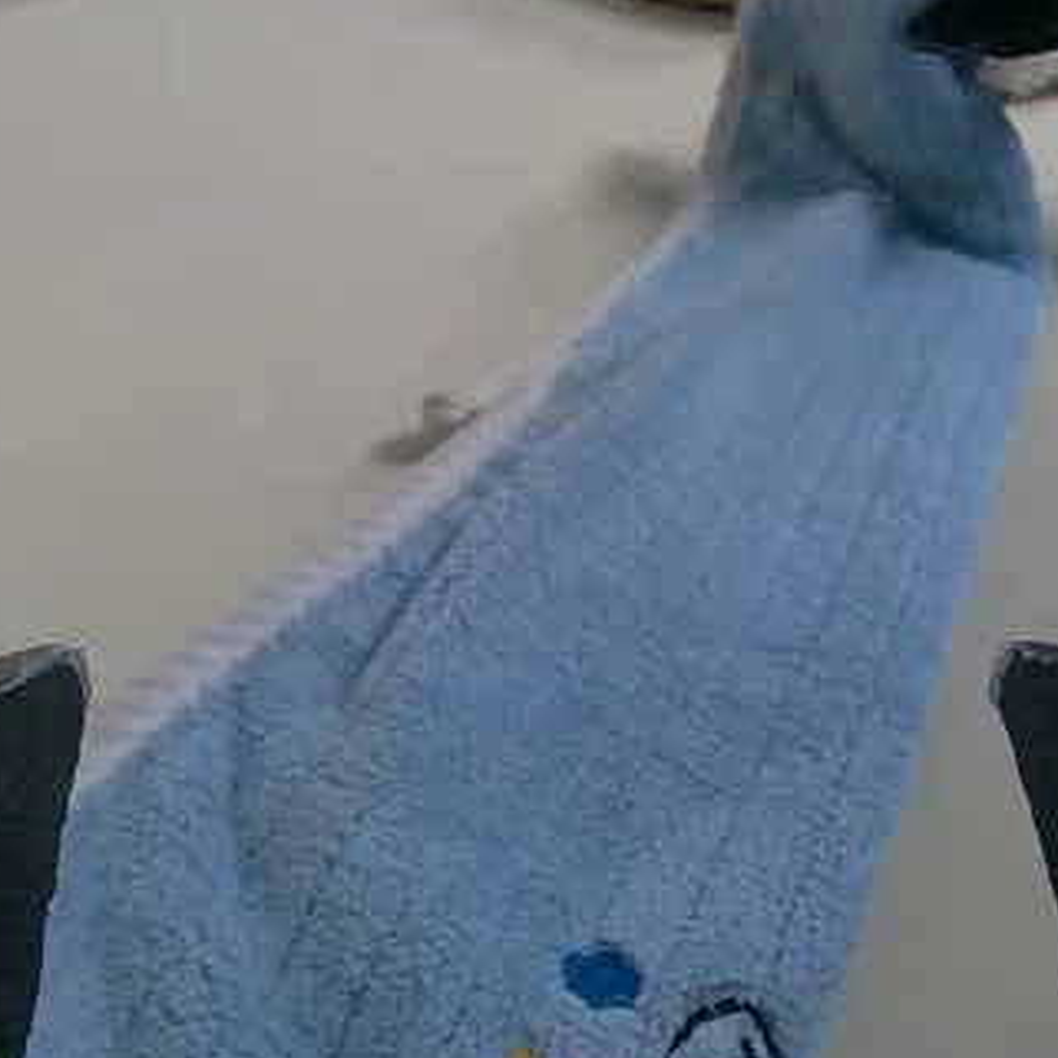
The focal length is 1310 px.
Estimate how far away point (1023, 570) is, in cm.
26.4
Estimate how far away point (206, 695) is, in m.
0.201
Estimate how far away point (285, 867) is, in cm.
17.5
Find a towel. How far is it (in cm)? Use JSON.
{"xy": [464, 887], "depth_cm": 17.7}
